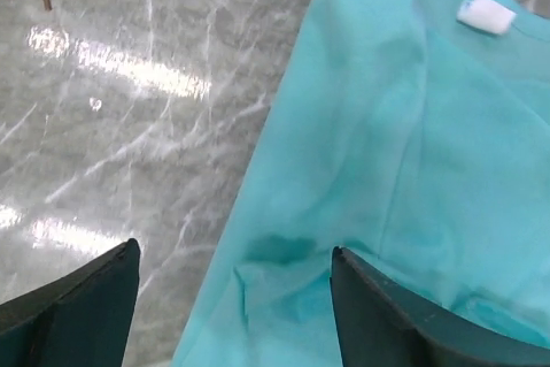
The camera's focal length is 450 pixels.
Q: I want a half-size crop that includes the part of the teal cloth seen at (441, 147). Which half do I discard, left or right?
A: left
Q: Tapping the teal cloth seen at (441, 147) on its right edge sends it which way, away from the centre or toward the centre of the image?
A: toward the centre
